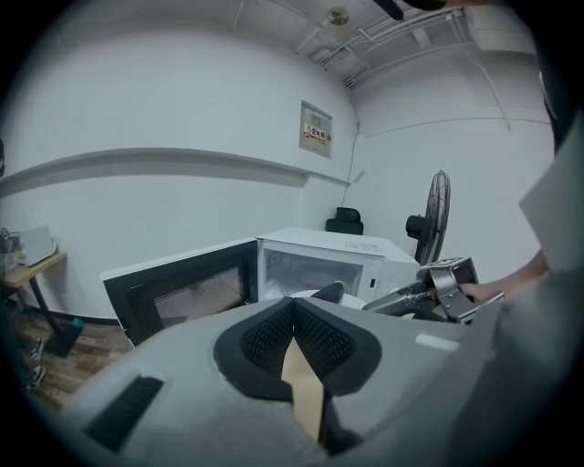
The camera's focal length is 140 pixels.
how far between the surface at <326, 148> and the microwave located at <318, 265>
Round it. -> The surface at <326, 148> and the microwave located at <318, 265> are 1.3 m apart.
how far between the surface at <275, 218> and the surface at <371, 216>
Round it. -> The surface at <275, 218> and the surface at <371, 216> are 1.2 m apart.
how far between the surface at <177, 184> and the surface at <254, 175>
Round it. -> The surface at <177, 184> and the surface at <254, 175> are 0.6 m apart.
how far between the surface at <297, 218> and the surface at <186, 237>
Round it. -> The surface at <297, 218> and the surface at <186, 237> are 1.0 m apart.
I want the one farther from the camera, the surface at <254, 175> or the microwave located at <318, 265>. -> Comparing the surface at <254, 175> with the microwave located at <318, 265>, the object at greater depth is the surface at <254, 175>.
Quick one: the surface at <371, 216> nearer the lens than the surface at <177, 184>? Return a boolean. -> False
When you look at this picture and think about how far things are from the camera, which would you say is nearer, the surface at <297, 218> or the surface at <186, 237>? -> Between the surface at <297, 218> and the surface at <186, 237>, the lens is nearest to the surface at <186, 237>.
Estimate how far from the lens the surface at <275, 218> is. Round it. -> From the viewpoint of this photo, the surface at <275, 218> is 1.3 m away.
